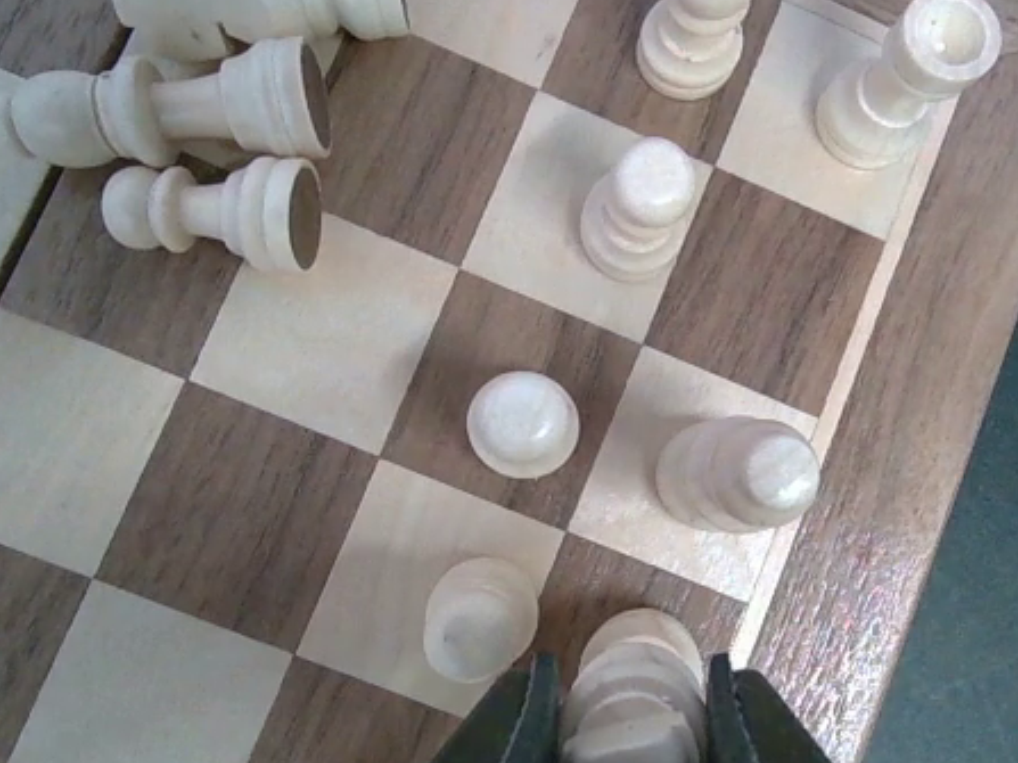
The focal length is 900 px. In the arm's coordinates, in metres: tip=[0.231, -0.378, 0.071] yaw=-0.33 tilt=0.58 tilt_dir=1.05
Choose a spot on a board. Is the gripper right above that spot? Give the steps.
Board: pixel (194, 493)
Going straight down, the gripper lands at: (636, 715)
Error right in the picture ~ -0.060 m
Error up in the picture ~ 0.024 m
Picture right, in the arm's axes = (cos(yaw), sin(yaw)) = (cos(-0.33), sin(-0.33)) = (0.946, -0.324)
Picture up, in the arm's axes = (-sin(yaw), cos(yaw)) = (0.324, 0.946)
Move = error right * picture right + error up * picture up = -0.060 * (0.946, -0.324) + 0.024 * (0.324, 0.946) = (-0.049, 0.042) m
New position = tip + move = (0.231, -0.378) + (-0.049, 0.042) = (0.182, -0.336) m
Distance to move = sqrt((-0.049)**2 + 0.042**2) = 0.065 m
Lined up (within 0.02 m)? 0.065 >= 0.02, so no
